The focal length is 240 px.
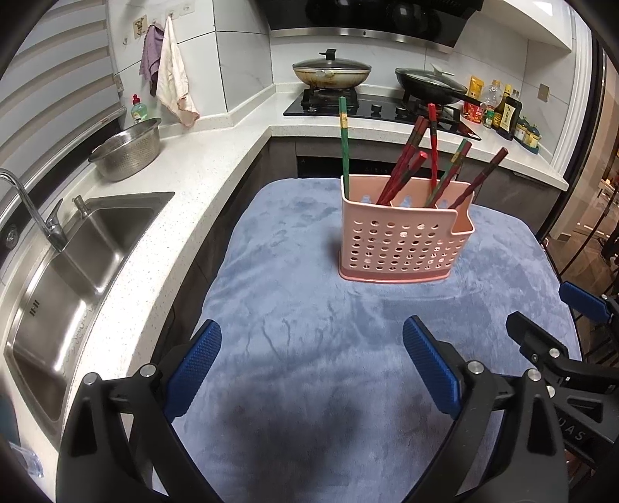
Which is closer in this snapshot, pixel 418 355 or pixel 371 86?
pixel 418 355

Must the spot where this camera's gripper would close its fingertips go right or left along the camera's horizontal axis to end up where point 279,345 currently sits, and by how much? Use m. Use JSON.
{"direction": "left", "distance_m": 0.038}

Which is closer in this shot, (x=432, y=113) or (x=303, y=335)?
(x=432, y=113)

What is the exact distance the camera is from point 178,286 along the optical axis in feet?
1.092

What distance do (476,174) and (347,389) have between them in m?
0.858

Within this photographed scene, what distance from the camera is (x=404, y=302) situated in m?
0.321

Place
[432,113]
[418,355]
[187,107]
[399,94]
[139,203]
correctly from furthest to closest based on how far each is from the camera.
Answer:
1. [399,94]
2. [187,107]
3. [139,203]
4. [432,113]
5. [418,355]

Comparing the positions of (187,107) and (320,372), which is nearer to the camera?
(320,372)

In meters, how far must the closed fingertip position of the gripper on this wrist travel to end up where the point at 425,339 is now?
0.065

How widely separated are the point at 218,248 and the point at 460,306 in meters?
0.473

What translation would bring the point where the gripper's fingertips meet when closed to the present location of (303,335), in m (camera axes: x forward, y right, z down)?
(0.164, -0.009, 0.074)

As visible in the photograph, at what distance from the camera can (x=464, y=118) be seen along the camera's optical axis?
88.0 cm

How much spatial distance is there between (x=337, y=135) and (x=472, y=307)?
0.616 m

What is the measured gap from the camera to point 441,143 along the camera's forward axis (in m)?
0.636

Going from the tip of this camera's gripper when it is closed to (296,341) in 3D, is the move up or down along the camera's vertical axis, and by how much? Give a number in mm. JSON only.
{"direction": "down", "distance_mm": 80}

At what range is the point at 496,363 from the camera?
23.2 cm

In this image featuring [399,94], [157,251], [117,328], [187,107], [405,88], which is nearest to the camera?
[117,328]

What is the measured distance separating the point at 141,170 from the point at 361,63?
0.918 meters

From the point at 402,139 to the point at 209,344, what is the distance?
769 millimetres

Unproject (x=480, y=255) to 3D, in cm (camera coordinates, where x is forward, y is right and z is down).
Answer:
(36.3, 31.9, 0.7)

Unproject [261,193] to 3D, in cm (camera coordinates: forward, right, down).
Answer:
(54.3, -11.5, -13.7)

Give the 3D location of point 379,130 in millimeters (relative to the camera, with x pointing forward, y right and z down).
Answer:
(653, 216, -377)

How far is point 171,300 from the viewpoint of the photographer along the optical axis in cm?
31.4

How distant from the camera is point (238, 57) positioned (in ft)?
2.053

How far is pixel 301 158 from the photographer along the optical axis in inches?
30.95

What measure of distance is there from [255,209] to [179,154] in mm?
350

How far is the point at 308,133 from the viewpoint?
0.694 metres
